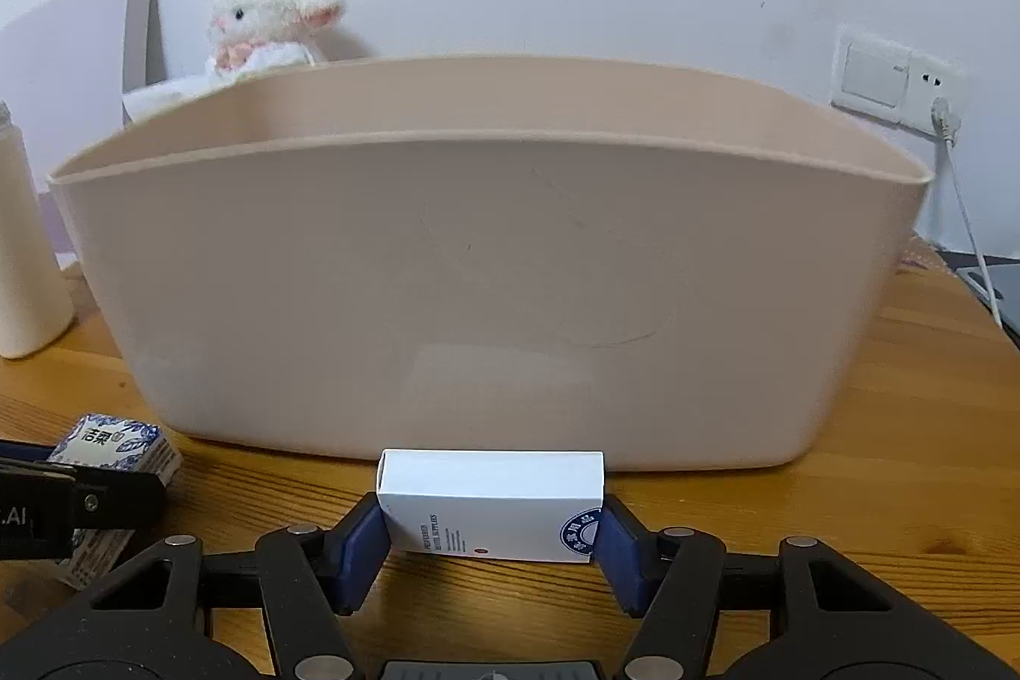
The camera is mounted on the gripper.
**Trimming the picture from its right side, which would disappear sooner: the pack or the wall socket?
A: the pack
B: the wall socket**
B

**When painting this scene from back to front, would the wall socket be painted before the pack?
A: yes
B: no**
A

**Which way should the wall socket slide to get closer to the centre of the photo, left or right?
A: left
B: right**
A

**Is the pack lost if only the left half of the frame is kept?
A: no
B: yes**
A

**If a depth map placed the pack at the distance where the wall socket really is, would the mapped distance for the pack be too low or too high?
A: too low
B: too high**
B

